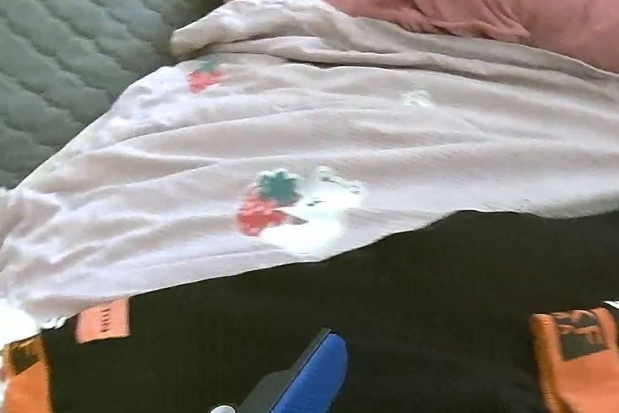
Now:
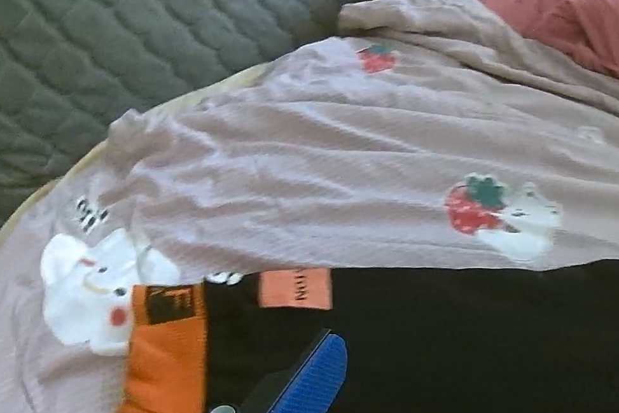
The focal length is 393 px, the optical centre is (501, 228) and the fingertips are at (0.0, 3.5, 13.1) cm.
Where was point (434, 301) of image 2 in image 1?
[209, 312]
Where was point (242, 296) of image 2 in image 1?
[67, 337]
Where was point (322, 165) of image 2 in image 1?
[135, 198]
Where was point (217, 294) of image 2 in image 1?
[50, 338]
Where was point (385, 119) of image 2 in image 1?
[193, 137]
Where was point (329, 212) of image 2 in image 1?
[141, 242]
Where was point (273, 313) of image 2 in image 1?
[88, 347]
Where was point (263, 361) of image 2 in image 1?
[88, 391]
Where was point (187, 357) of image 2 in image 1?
[39, 397]
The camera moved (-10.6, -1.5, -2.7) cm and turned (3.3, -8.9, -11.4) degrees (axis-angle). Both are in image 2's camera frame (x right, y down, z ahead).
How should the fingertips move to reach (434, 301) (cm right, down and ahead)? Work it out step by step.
In image 1: (209, 312)
Lens distortion: too large to triangulate
Depth ≈ 22.4 cm
Right of the camera = (x - centre x) * depth / focal length = (434 - 501) * 22.4 / 393 = -3.8 cm
Down from the camera = (y - centre y) * depth / focal length = (301 - 228) * 22.4 / 393 = 4.2 cm
From the fingertips = (right, down, depth) - fingertips = (-3.8, 4.2, 22.4) - (0.0, 3.5, 13.1) = (-3.8, 0.7, 9.3) cm
If I closed now, would that point be between the fingertips? no
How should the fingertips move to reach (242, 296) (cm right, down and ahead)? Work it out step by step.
In image 1: (67, 337)
Lens distortion: too large to triangulate
Depth ≈ 17.4 cm
Right of the camera ≈ -13.9 cm
Down from the camera ≈ 3.7 cm
From the fingertips = (right, down, depth) - fingertips = (-13.9, 3.7, 17.4) - (0.0, 3.5, 13.1) = (-13.9, 0.2, 4.3) cm
If I closed now, would that point be between the fingertips? no
